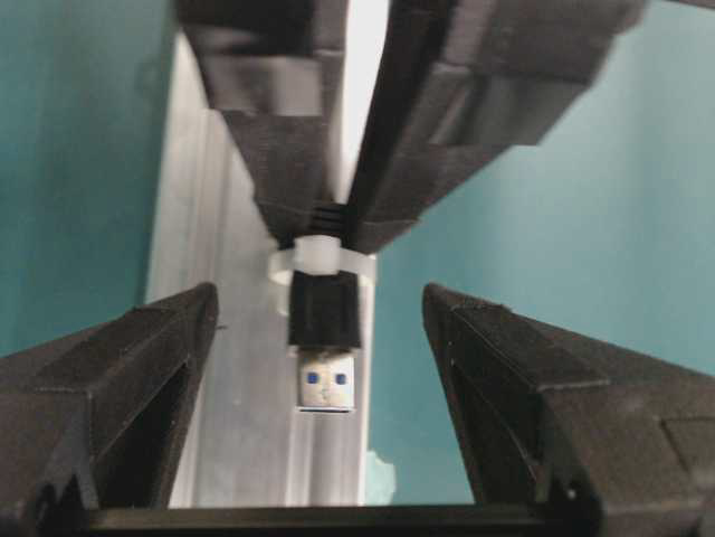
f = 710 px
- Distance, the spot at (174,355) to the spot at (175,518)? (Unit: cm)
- Roughly 5.5 cm.
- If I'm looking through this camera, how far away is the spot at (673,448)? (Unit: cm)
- The depth is 7.5 cm.
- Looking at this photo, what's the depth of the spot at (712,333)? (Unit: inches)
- I'd estimate 8.7 in.
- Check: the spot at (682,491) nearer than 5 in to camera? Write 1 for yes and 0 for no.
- 1
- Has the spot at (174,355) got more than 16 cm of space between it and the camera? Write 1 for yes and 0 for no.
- 0
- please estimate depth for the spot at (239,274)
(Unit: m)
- Approximately 0.195 m.
